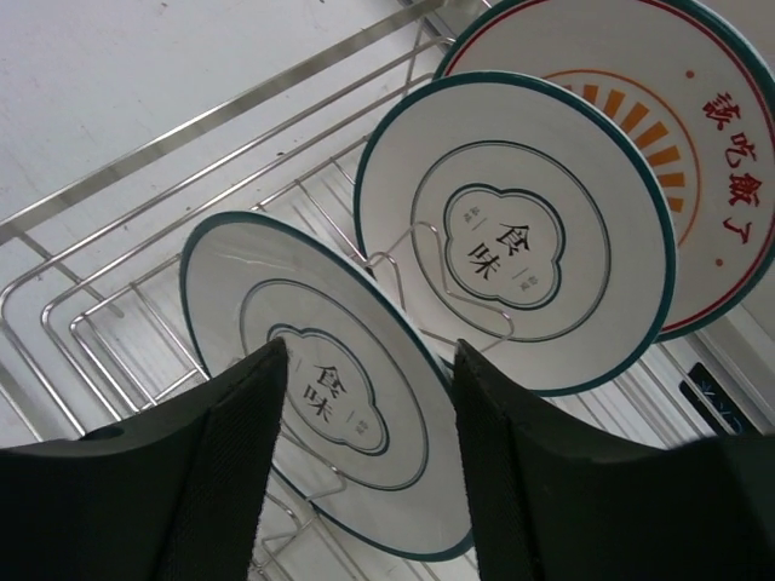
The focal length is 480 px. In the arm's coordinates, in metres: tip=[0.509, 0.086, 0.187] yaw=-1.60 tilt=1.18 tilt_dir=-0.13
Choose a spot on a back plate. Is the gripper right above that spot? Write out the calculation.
Back plate: at (709, 134)
Spot straight below the gripper: (342, 371)
Error right in the picture ≈ 0.148 m
Error up in the picture ≈ 0.099 m
Picture right, in the arm's axes = (cos(yaw), sin(yaw)) = (cos(-1.60), sin(-1.60)) = (-0.029, -1.000)
Picture up, in the arm's axes = (-sin(yaw), cos(yaw)) = (1.000, -0.029)
Move = error right × picture right + error up × picture up = 0.148 × (-0.029, -1.000) + 0.099 × (1.000, -0.029) = (0.095, -0.151) m
Goal = tip + move = (0.509, 0.086) + (0.095, -0.151) = (0.604, -0.065) m
Length of the move = √(0.095² + (-0.151)²) = 0.178 m
Lined up (within 0.02 m)? 0.178 ≥ 0.02, so no
